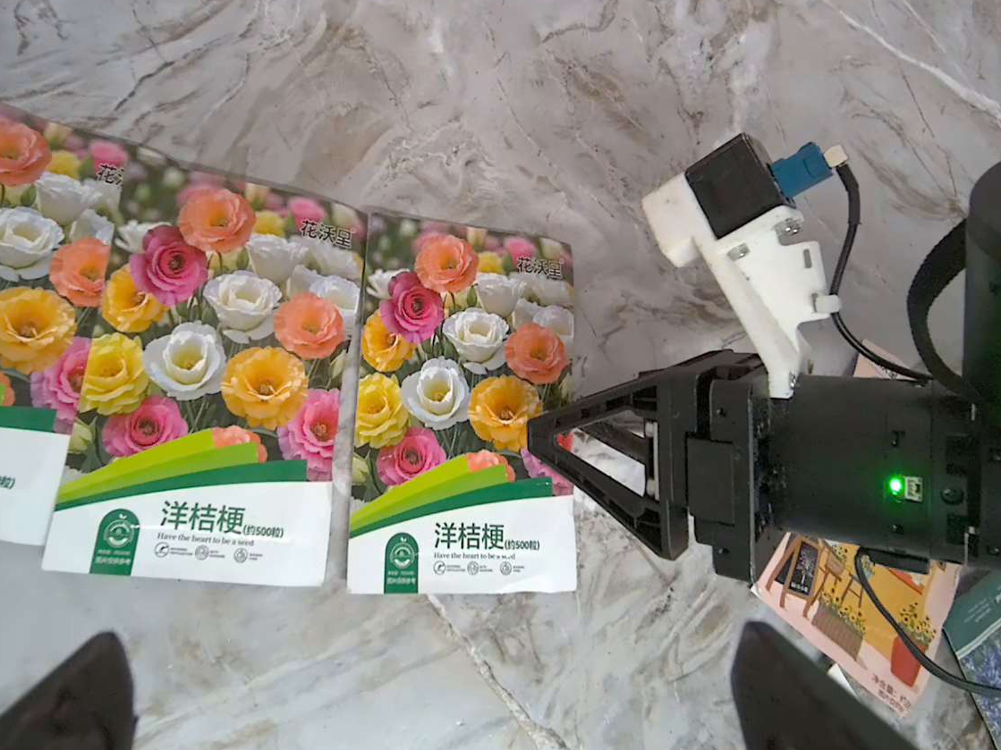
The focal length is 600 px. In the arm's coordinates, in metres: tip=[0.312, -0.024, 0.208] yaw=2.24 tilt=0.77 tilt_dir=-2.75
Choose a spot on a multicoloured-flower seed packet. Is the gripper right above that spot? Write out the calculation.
Multicoloured-flower seed packet: pixel (460, 521)
Going straight down, the gripper lands at: (328, 550)
Error right in the picture ≈ 0.063 m
Error up in the picture ≈ 0.010 m
Picture right, in the arm's axes = (cos(yaw), sin(yaw)) = (cos(2.24), sin(2.24)) = (-0.620, 0.784)
Picture up, in the arm's axes = (-sin(yaw), cos(yaw)) = (-0.784, -0.620)
Move = error right * picture right + error up * picture up = 0.063 * (-0.620, 0.784) + 0.010 * (-0.784, -0.620) = (-0.047, 0.043) m
New position = tip + move = (0.312, -0.024) + (-0.047, 0.043) = (0.265, 0.019) m
Distance to move = sqrt((-0.047)^2 + 0.043^2) = 0.064 m
Lined up (within 0.02 m)? 0.064 >= 0.02, so no
